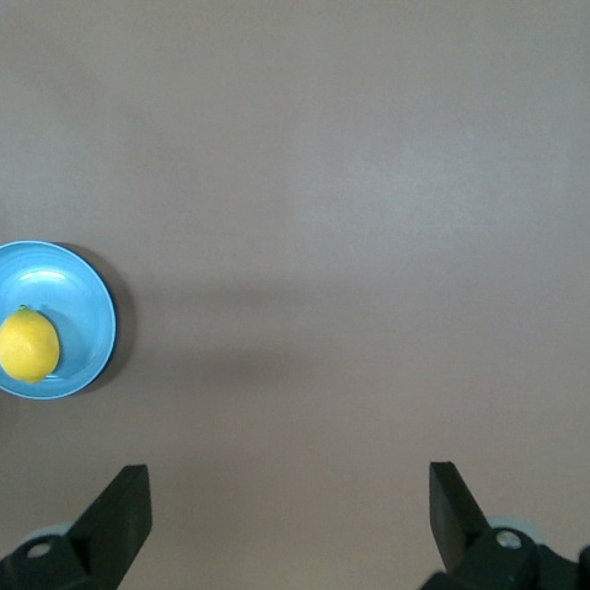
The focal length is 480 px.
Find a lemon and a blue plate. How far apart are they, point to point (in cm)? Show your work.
Lemon: pixel (28, 344), depth: about 54.5 cm
Blue plate: pixel (39, 275), depth: about 58.9 cm
Offset across the image: about 8.3 cm
Depth offset = 58.9 - 54.5 = 4.4 cm
Total distance = sqrt(offset across the image^2 + depth offset^2) = sqrt(8.3^2 + 4.4^2) = 9.4 cm
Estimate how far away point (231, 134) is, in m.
0.566
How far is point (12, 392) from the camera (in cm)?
59.1
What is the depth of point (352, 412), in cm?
60.7
